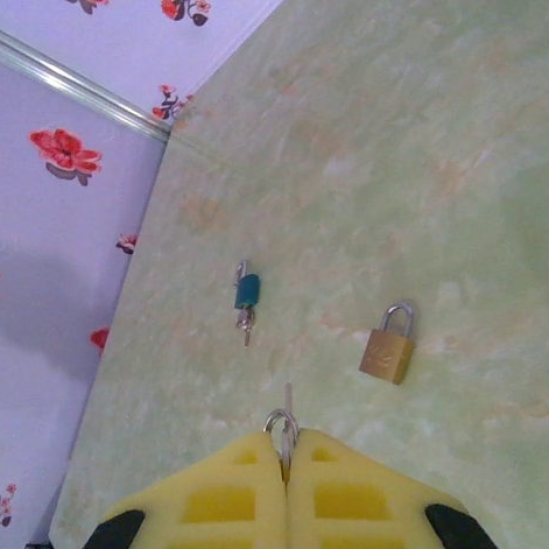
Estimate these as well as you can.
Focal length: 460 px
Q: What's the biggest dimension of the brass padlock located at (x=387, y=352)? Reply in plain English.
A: Lengthwise, the brass padlock located at (x=387, y=352) comes in at around 4.4 cm.
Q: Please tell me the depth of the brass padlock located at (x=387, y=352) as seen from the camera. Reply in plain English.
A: The depth of the brass padlock located at (x=387, y=352) is 23.4 cm.
